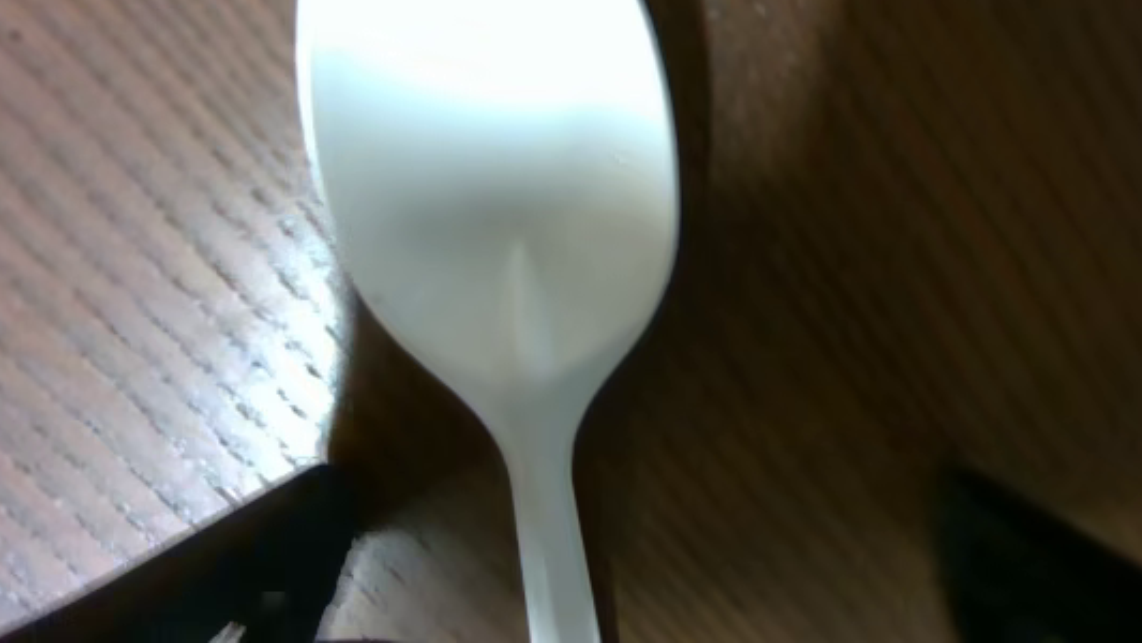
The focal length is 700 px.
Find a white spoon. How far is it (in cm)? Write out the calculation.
Location: (487, 106)
Endpoints: (347, 268), (676, 236)
Size in pixels = sqrt((676 - 347)**2 + (268 - 236)**2) = 331 px
True size ~ 3.6 cm
Depth = focal length * true size / size in pixels = 700 * 3.6 / 331 = 7.6 cm
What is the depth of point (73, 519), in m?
0.097
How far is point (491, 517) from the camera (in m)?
0.097
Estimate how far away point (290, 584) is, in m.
0.080
